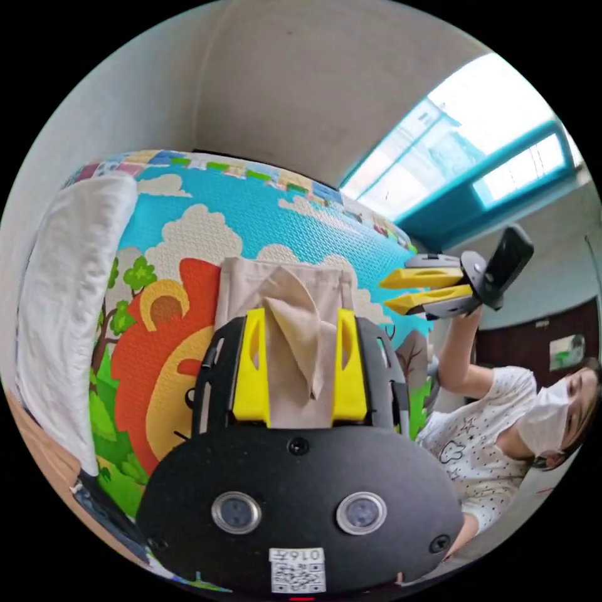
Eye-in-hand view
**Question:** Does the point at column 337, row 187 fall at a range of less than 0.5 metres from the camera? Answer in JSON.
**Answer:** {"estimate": false}

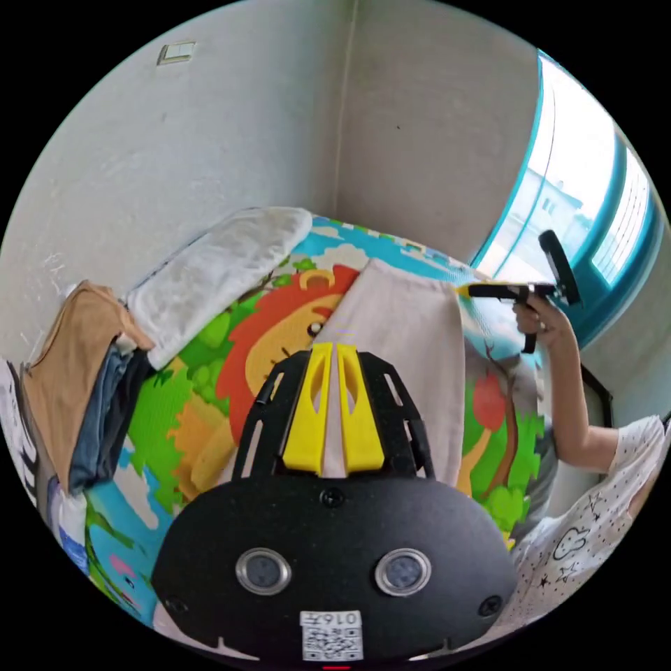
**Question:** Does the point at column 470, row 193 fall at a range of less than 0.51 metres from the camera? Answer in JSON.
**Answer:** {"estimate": false}

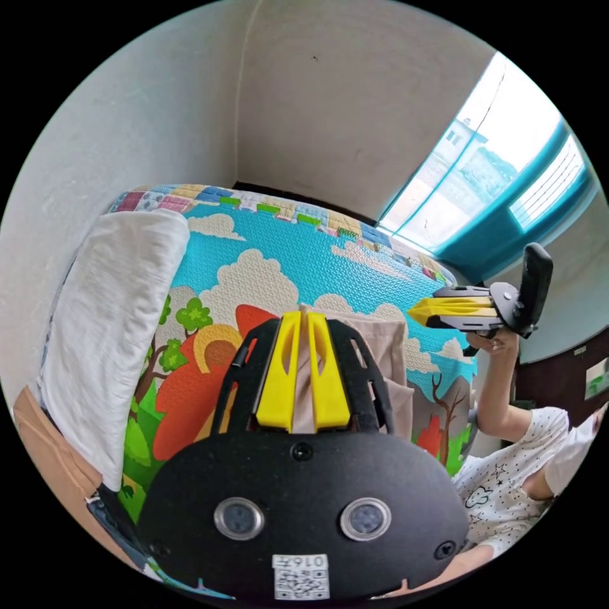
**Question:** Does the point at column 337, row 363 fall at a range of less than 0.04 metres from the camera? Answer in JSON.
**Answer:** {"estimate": false}

